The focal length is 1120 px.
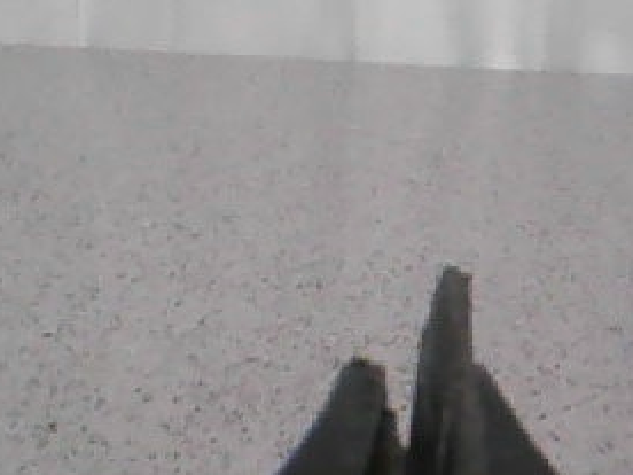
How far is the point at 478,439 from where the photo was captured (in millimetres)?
94

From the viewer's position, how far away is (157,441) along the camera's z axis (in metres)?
0.314

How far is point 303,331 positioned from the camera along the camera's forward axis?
1.234 feet

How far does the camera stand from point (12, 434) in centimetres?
31.8

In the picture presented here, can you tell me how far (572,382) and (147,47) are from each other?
19.33 inches

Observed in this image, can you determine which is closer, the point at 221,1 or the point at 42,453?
the point at 42,453

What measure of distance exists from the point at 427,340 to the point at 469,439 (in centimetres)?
3.2

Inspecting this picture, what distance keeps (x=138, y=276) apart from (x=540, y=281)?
0.148 m

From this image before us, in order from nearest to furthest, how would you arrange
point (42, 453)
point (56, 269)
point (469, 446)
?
point (469, 446) < point (42, 453) < point (56, 269)

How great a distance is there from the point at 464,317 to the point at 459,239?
0.334 m

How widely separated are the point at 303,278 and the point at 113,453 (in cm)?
12.4

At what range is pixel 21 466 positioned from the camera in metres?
0.304

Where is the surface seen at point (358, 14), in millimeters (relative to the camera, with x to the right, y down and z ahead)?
(28, -148, 745)

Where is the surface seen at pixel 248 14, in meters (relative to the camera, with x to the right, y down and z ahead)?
(-0.045, -0.148, 0.750)

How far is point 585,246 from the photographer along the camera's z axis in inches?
17.70

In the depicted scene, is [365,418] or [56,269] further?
[56,269]

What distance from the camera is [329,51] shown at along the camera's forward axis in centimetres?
75.5

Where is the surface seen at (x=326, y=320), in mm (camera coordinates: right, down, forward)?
(4, 28, 386)

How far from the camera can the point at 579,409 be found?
0.329 meters

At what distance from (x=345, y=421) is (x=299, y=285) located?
0.308 meters

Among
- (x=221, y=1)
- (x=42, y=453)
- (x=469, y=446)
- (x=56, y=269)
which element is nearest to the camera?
(x=469, y=446)

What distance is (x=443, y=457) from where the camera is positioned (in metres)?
0.098
